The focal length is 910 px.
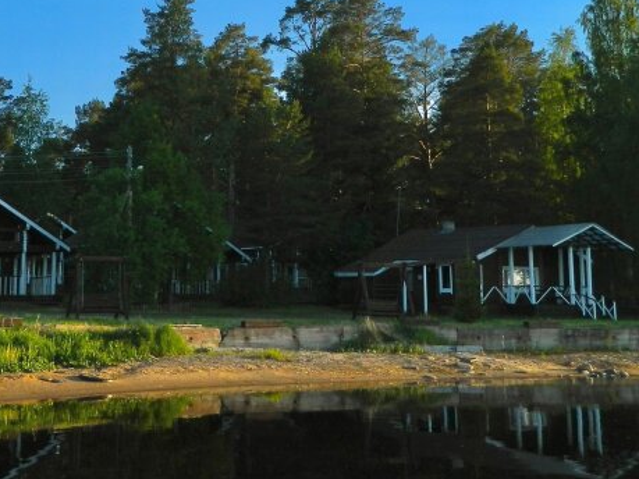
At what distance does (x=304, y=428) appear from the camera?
19.6m

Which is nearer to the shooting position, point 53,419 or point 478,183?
point 53,419

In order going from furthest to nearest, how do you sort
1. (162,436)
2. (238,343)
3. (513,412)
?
(238,343) → (513,412) → (162,436)

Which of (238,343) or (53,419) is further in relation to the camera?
(238,343)

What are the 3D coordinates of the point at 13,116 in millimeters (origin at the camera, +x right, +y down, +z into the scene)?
(-23010, -9143, 65952)

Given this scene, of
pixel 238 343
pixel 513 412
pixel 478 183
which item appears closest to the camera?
pixel 513 412

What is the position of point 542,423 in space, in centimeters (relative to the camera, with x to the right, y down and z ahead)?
(469, 389, 2140)

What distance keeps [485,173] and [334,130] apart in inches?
340

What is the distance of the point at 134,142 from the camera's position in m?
44.4

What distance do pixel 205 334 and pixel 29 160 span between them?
36.5 metres

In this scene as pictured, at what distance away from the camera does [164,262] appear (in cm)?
3832

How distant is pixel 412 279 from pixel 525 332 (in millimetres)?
9557

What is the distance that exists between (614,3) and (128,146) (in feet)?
85.5

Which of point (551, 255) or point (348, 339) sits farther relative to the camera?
point (551, 255)

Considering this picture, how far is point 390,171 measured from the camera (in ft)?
176

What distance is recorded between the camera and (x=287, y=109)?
4973 cm

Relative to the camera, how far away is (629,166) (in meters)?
45.0

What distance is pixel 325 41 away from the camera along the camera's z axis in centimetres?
5764

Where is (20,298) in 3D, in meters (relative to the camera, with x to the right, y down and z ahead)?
(-13.89, 2.83, 41.61)

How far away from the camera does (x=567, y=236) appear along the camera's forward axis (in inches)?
1540

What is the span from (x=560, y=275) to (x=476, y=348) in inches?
417

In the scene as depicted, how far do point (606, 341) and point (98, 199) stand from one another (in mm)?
20358

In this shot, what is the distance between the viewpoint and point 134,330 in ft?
86.0
